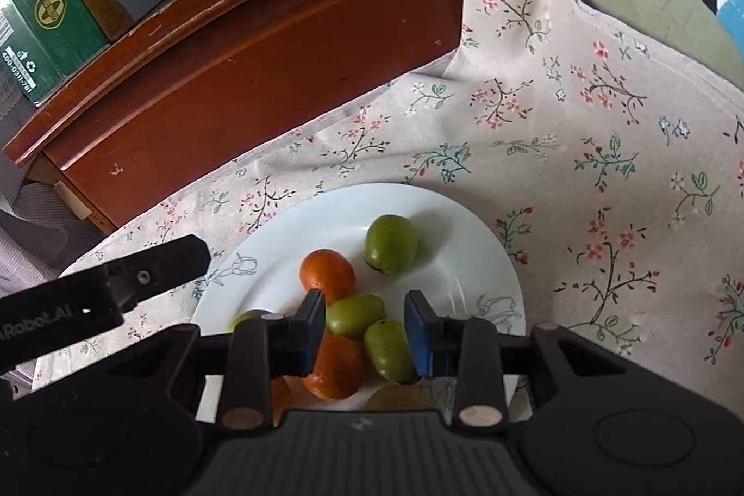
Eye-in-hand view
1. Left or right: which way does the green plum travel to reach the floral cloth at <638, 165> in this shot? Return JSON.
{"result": "right"}
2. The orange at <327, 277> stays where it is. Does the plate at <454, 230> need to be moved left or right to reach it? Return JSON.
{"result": "left"}
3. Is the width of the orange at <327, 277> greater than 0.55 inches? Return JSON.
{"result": true}
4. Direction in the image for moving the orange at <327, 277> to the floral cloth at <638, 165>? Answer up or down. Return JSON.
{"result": "up"}
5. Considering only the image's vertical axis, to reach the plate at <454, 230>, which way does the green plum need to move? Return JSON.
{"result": "up"}
